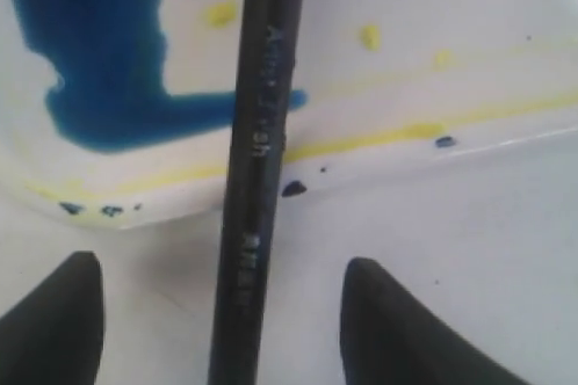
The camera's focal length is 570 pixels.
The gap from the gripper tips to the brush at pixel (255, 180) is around 3.7 centimetres.
